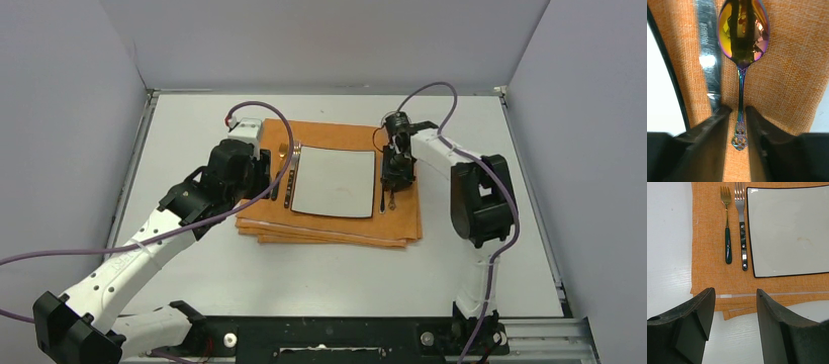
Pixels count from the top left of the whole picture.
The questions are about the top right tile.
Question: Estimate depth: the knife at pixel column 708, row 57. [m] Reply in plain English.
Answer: 0.117 m.

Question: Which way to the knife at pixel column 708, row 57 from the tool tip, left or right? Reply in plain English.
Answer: For the knife at pixel column 708, row 57, it's left.

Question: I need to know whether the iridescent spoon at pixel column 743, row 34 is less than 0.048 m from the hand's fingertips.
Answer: Nope.

